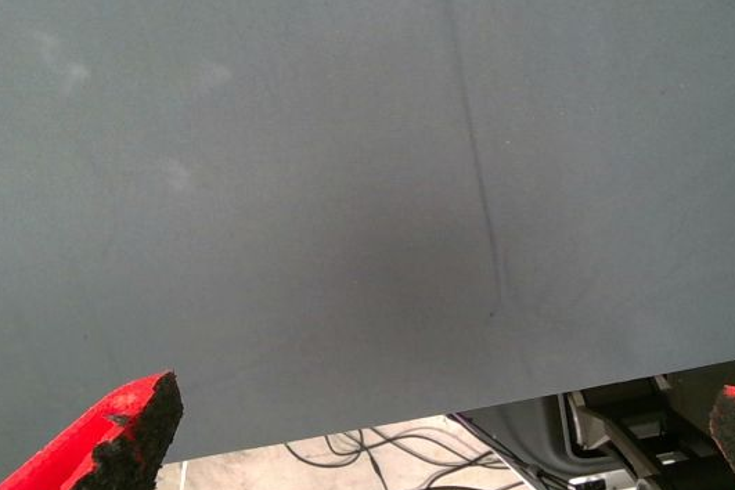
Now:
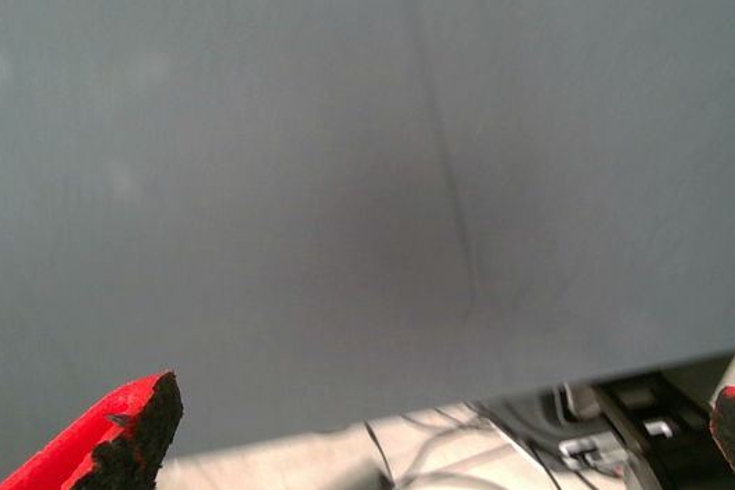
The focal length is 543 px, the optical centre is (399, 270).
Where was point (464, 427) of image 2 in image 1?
[470, 464]
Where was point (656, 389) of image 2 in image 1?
[666, 422]
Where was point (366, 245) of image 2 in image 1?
[399, 247]
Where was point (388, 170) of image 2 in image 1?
[423, 177]
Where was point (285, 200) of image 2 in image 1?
[327, 201]
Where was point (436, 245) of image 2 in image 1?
[465, 248]
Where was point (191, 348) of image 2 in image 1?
[229, 341]
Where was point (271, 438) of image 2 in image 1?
[299, 434]
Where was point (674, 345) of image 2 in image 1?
[688, 352]
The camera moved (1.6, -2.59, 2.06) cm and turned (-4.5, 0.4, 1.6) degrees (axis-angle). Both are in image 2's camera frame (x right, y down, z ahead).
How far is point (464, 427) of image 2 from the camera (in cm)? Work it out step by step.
Match in image 1: (470, 464)
Lens distortion: small
With the camera's turn undone = (470, 464) rotated by (4.5, -0.4, -1.6) degrees = (469, 415)
Parallax in y = 415 - 427 = -12 px
Pixels from centre = 415 - 270 = 145 px
Depth = (focal length × move down - pixels from centre × move ahead) / parallax = (543 × (-2.59) - 145 × 2.06) / (-12) = (-1406.37 - 298.7) / (-12) = -1705.07 / (-12) = 142.1 cm
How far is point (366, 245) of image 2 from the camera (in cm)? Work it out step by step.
Match in image 1: (399, 247)
Lens distortion: small
With the camera's turn undone = (399, 247) rotated by (4.5, -0.4, -1.6) degrees = (394, 204)
Parallax in y = 204 - 245 = -41 px
Pixels from centre = 204 - 270 = -66 px
Depth = (focal length × move down - pixels from centre × move ahead) / parallax = (543 × (-2.59) - (-66) × 2.06) / (-41) = (-1406.37 - (-135.96)) / (-41) = -1270.41 / (-41) = 31.0 cm
